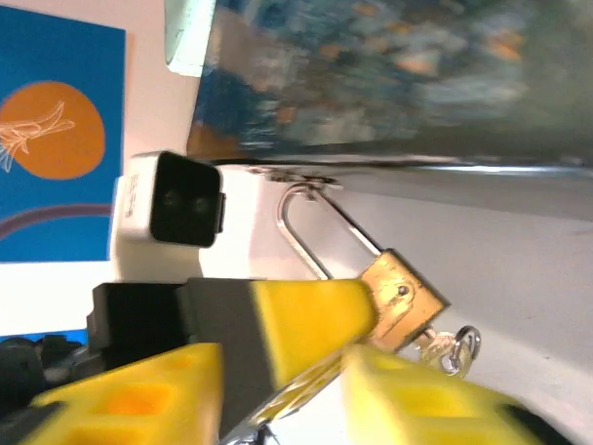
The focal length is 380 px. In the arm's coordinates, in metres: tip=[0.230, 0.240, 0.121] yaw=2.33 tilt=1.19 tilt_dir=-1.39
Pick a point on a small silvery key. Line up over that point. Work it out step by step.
Small silvery key: pixel (435, 341)
Where the gripper would land: (446, 340)
Gap right in the picture ≈ -0.003 m
Gap up in the picture ≈ 0.000 m
Picture right, in the arm's axes = (cos(yaw), sin(yaw)) = (cos(2.33), sin(2.33)) = (-0.688, 0.725)
Picture up, in the arm's axes = (-sin(yaw), cos(yaw)) = (-0.725, -0.688)
Move = gap right · picture right + gap up · picture up = -0.003 · (-0.688, 0.725) + 0.000 · (-0.725, -0.688) = (0.002, -0.002) m
Goal = tip + move = (0.230, 0.240) + (0.002, -0.002) = (0.232, 0.238) m
Distance to move = √(0.002² + (-0.002)²) = 0.003 m
Lined up before the move (within 0.02 m)? 0.003 < 0.02, so yes
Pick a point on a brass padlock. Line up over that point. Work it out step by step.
Brass padlock: pixel (405, 293)
Where the gripper would land: (446, 340)
Gap right in the picture ≈ -0.007 m
Gap up in the picture ≈ 0.015 m
Picture right, in the arm's axes = (cos(yaw), sin(yaw)) = (cos(2.33), sin(2.33)) = (-0.688, 0.725)
Picture up, in the arm's axes = (-sin(yaw), cos(yaw)) = (-0.725, -0.688)
Move = gap right · picture right + gap up · picture up = -0.007 · (-0.688, 0.725) + 0.015 · (-0.725, -0.688) = (-0.006, -0.015) m
Goal = tip + move = (0.230, 0.240) + (-0.006, -0.015) = (0.224, 0.225) m
Distance to move = √((-0.006)² + (-0.015)²) = 0.016 m
Lined up before the move (within 0.02 m)? 0.016 < 0.02, so yes
